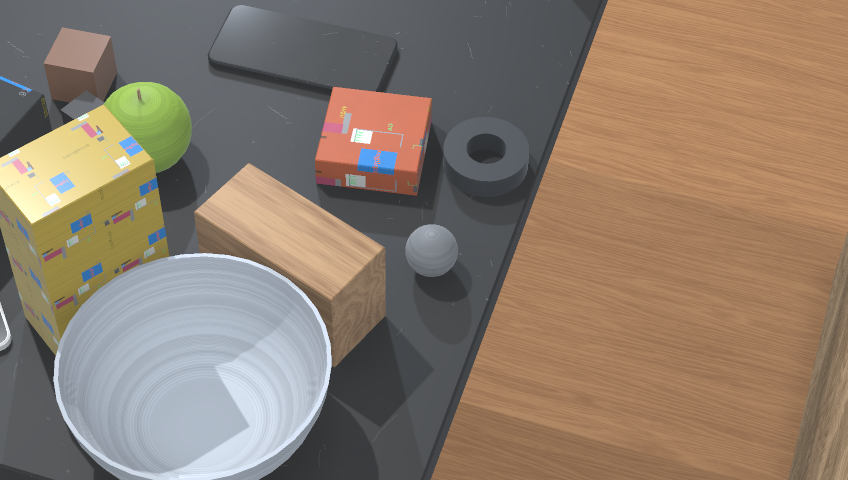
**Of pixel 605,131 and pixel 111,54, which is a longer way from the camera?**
Of pixel 605,131 and pixel 111,54, the more distant from the viewpoint is pixel 605,131.

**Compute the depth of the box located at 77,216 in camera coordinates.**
The box located at 77,216 appears at a camera distance of 1.19 m.

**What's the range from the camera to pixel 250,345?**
From where the picture was taken, pixel 250,345 is about 1.29 m away.

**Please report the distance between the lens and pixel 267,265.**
The z-distance from the camera to pixel 267,265 is 1.27 m.

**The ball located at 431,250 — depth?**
The distance from the camera to the ball located at 431,250 is 1.33 m.

